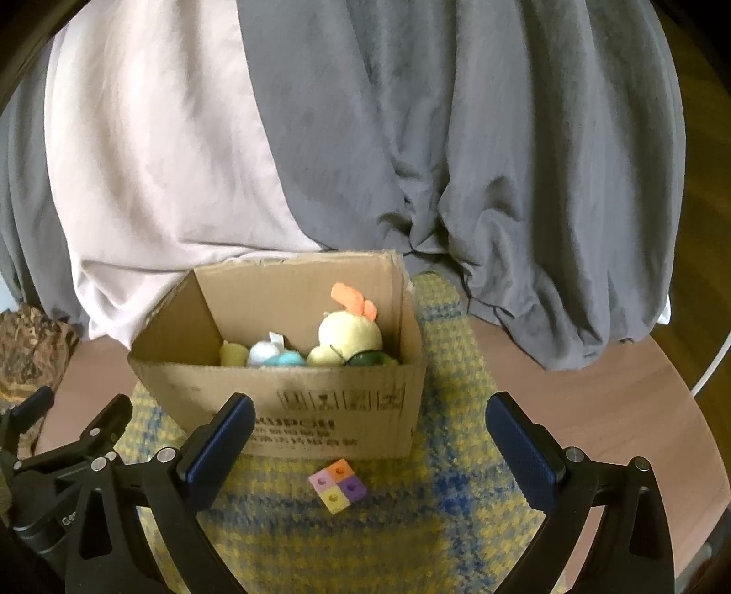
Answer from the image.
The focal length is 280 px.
<question>Estimate the camera's range to the yellow plush duck located at 350,334. Report lengths in centimetres.</question>
<answer>approximately 26.3 cm</answer>
<question>Say how far point 433,410 is from the yellow plush duck located at 350,334. Report lengths in centimetres.</question>
<answer>approximately 12.9 cm</answer>
<question>Is the gap between the camera and point 363,195 smaller than 20 cm? Yes or no?</question>
<answer>no</answer>
<question>10 cm: is the yellow-and-blue plaid mat located at 448,503 farther than that from the camera? Yes or no?</question>
<answer>yes</answer>
<question>Compared with the round wooden table located at 594,411, is the four-coloured block located at 337,485 farther from the camera? Yes or no?</question>
<answer>no</answer>
<question>Tell me the distance between the cardboard box located at 320,411 and the four-coloured block located at 337,485. Report lengths in centimetres.</question>
<answer>approximately 9.1 cm</answer>
<question>Measure how far the round wooden table located at 594,411 and the yellow-and-blue plaid mat located at 448,503 are from each other. Report lengths in centimetres.</question>
<answer>approximately 23.3 cm</answer>
